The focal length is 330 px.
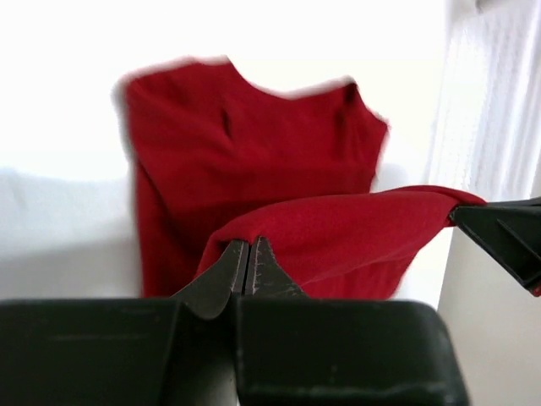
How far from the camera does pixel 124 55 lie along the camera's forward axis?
0.18 metres

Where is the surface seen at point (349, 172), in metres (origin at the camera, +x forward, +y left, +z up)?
(0.343, -0.088, 0.034)

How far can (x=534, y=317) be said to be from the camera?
2.054 ft

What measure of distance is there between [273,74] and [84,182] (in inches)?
6.16

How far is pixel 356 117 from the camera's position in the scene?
1.099 ft

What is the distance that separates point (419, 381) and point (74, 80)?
0.19m

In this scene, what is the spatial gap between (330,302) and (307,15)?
0.934ft

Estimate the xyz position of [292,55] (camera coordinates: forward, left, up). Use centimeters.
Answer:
(26.4, -2.3, 12.0)

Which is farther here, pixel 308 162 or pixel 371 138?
pixel 371 138

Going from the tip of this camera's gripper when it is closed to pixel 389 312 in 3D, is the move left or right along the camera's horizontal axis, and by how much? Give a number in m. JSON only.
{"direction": "right", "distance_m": 0.018}

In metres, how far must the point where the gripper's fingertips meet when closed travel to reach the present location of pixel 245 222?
0.01

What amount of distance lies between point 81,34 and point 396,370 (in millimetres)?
196

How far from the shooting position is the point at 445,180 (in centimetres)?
50.4

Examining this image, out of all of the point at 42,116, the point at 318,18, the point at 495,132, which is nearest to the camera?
the point at 42,116

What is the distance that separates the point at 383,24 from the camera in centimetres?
34.1

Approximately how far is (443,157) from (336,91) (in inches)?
11.26

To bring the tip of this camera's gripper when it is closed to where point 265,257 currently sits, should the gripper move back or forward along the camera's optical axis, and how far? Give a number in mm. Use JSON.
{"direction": "back", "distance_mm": 36}

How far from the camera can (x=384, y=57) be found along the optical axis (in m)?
0.35

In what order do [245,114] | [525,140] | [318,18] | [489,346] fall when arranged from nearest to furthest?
[245,114]
[318,18]
[525,140]
[489,346]

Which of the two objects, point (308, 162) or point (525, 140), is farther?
point (525, 140)

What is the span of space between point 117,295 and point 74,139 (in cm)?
9.5

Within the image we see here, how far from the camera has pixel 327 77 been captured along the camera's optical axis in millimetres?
298

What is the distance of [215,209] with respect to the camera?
0.769 ft

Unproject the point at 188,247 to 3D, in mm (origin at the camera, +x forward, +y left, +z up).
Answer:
(226, 52, -28)

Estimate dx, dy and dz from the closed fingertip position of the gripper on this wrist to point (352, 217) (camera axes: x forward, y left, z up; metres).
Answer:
(0.050, -0.059, 0.010)

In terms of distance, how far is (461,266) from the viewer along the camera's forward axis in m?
0.70
